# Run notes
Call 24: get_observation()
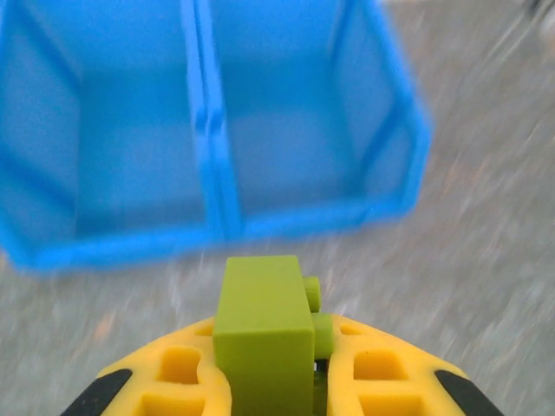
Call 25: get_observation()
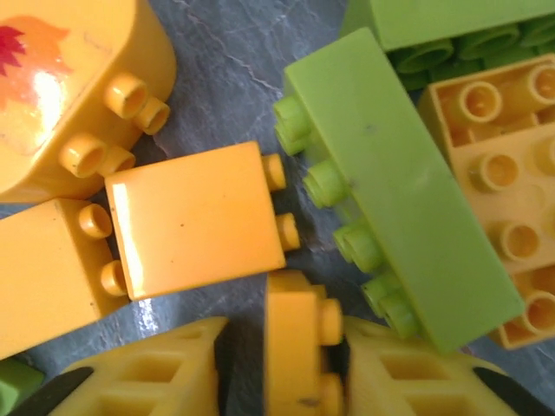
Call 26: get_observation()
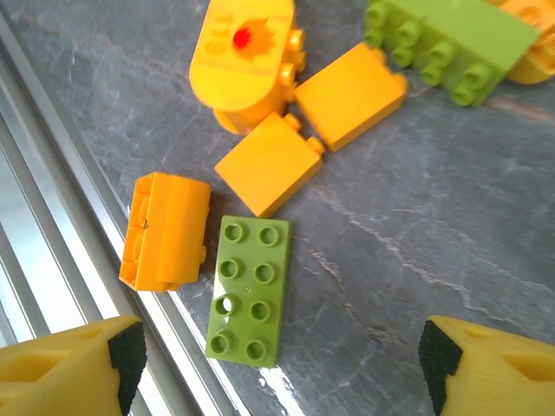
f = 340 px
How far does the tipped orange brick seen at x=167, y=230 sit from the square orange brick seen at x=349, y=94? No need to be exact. about 10cm
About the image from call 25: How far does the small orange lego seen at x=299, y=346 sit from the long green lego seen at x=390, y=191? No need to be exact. about 3cm
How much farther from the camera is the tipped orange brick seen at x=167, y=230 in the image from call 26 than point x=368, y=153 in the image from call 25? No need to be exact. 7cm
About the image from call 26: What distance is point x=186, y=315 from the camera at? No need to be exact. about 16cm
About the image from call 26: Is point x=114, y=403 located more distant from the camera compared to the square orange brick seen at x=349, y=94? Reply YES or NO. NO
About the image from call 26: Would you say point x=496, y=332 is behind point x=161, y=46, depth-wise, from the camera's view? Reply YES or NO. NO
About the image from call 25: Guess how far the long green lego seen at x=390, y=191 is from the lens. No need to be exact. about 7cm
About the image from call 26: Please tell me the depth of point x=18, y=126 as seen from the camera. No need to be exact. about 20cm
